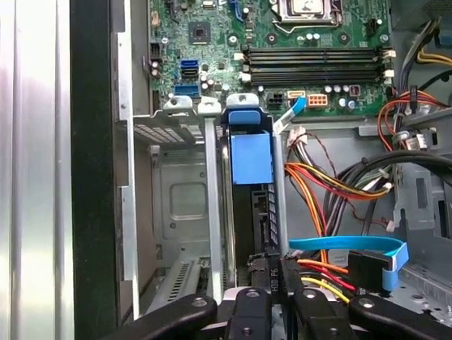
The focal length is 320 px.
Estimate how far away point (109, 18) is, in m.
0.158
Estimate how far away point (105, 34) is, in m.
0.156
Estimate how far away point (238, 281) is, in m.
0.174
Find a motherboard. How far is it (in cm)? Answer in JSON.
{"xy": [281, 26], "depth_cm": 33.1}
